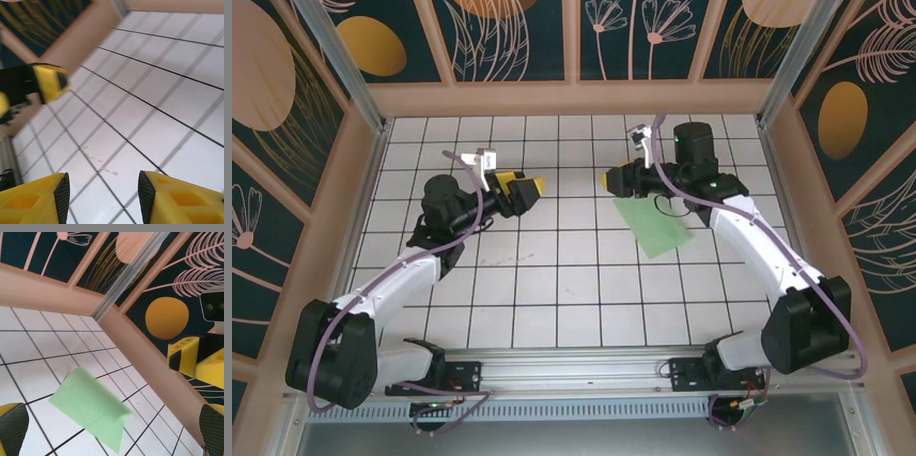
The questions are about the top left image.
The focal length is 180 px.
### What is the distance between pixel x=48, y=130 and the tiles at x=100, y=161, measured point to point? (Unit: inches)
10.3 inches

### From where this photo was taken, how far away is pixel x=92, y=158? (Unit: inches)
17.6 inches

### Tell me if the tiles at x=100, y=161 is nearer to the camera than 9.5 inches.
no

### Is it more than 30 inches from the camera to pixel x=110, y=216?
no

